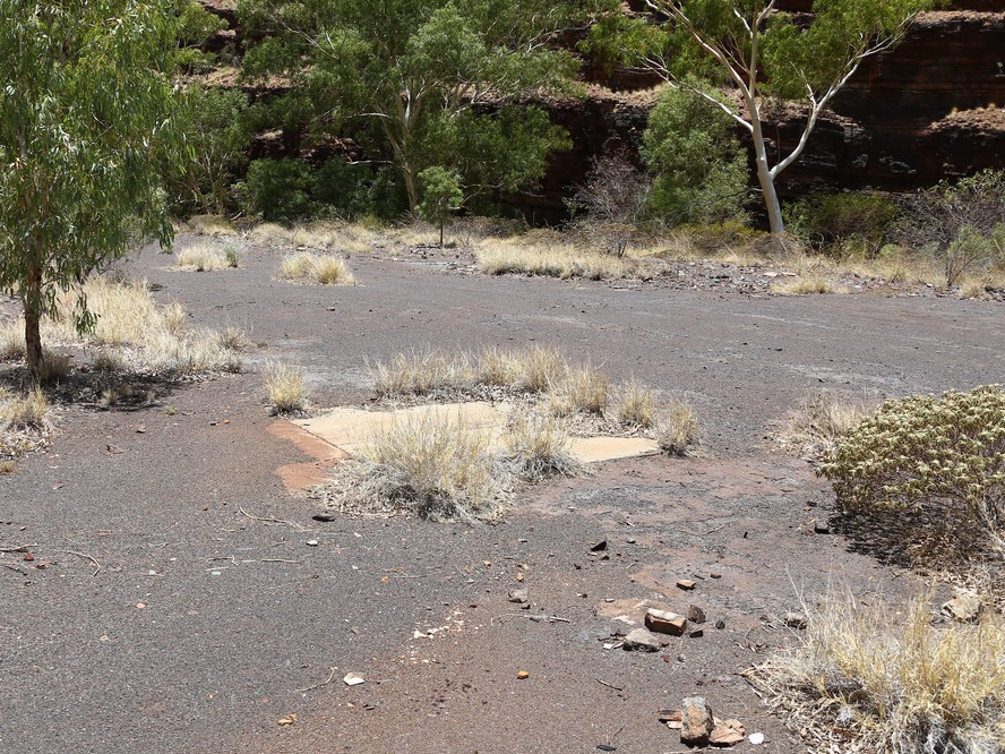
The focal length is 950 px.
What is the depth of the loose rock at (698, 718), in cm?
349.2
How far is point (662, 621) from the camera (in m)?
4.336
